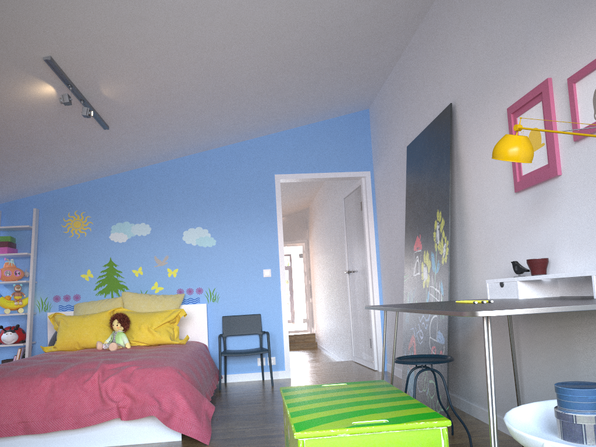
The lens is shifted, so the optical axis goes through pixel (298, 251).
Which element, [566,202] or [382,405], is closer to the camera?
[382,405]

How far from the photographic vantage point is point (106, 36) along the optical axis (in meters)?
2.89

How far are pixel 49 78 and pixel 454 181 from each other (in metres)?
2.64

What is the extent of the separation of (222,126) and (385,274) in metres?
2.18

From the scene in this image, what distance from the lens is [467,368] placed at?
3359 millimetres

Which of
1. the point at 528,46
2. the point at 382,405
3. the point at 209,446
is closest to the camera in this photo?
the point at 382,405

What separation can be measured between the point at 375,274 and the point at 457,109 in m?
2.45

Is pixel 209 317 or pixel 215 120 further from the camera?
pixel 209 317

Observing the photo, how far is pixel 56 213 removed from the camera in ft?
17.2

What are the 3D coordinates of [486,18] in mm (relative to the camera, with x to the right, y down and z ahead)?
(1049, -1294, 2862)

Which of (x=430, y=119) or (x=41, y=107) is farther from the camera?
(x=430, y=119)

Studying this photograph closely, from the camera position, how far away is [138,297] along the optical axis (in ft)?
16.2

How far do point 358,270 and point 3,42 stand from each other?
4.17 m

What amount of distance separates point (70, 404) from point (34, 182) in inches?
106

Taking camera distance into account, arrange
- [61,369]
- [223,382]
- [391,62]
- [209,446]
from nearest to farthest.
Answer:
[209,446]
[61,369]
[391,62]
[223,382]

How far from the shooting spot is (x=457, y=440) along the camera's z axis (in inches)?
109

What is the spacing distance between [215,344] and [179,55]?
2937 mm

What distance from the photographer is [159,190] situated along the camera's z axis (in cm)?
535

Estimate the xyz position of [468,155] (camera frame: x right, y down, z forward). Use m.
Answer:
(1.05, -0.59, 3.18)

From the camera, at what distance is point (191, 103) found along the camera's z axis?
13.6 ft

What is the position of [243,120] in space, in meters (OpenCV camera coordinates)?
(-0.51, -1.24, 4.85)

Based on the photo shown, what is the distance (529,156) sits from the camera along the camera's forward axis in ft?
6.06

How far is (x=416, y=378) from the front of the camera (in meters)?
2.70
